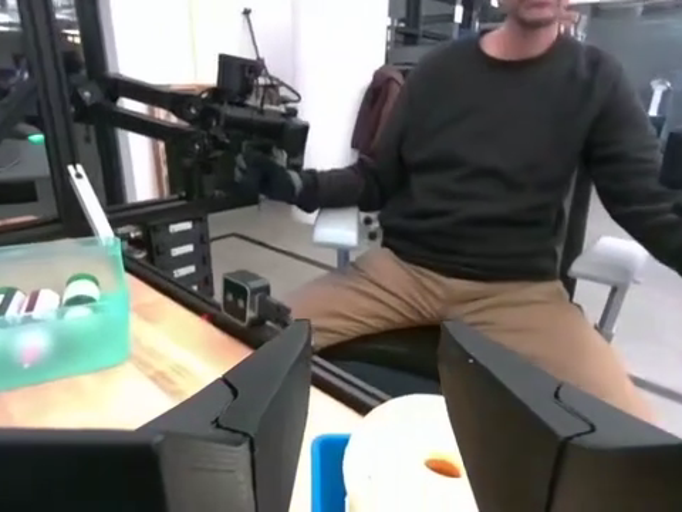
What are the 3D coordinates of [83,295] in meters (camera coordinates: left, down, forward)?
(0.271, 0.041, 0.473)

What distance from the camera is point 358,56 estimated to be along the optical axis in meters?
3.424

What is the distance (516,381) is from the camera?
2.94 inches

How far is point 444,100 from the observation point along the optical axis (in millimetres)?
913

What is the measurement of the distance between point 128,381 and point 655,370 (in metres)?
2.081

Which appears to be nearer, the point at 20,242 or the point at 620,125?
the point at 20,242

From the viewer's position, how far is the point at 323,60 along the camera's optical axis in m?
3.402

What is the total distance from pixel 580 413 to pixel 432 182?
0.909 m

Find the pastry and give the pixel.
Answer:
[419, 454]

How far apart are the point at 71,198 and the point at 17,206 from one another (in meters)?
0.247

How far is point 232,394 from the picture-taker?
0.221ft

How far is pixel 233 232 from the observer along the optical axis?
10.555 feet

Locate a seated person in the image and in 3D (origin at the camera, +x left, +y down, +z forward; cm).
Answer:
(498, 158), at (-29.5, -18.3, 87.4)

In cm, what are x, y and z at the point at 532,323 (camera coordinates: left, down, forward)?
(-36.0, 12.8, 87.3)

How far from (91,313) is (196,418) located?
384 mm

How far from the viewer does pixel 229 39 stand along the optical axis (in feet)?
11.266

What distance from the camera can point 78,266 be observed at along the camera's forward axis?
0.526 meters

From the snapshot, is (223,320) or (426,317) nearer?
(223,320)

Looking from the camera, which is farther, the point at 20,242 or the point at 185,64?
the point at 185,64
